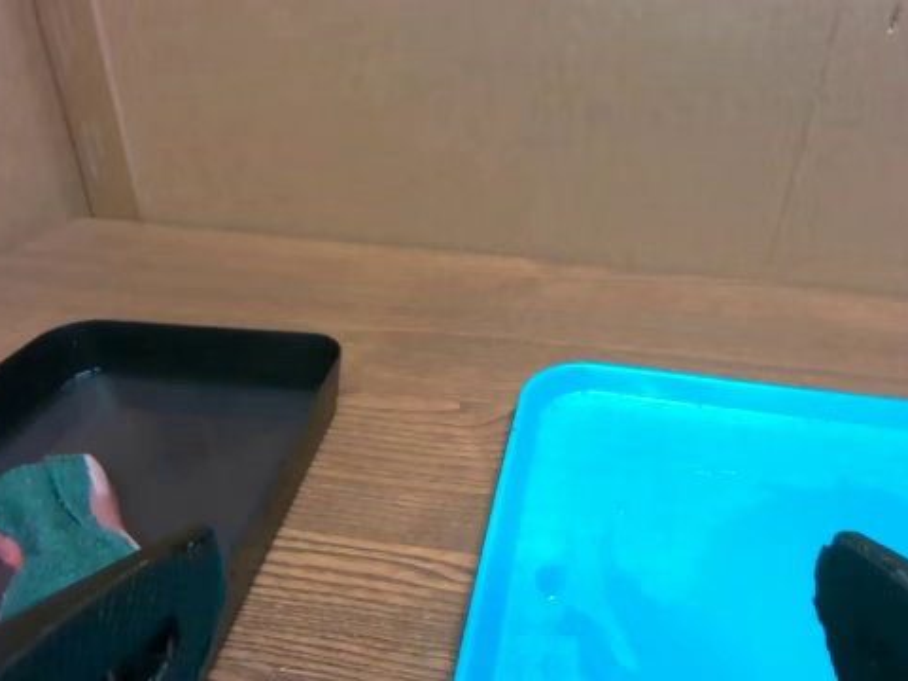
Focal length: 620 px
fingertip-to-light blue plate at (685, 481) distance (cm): 27.8
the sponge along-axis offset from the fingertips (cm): 13.6
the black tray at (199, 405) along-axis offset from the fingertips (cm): 25.4
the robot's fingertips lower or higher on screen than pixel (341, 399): lower
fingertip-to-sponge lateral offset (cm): 21.0 left
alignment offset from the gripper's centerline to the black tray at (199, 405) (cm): 20.1 left, then 13.1 down
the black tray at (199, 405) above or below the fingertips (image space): above
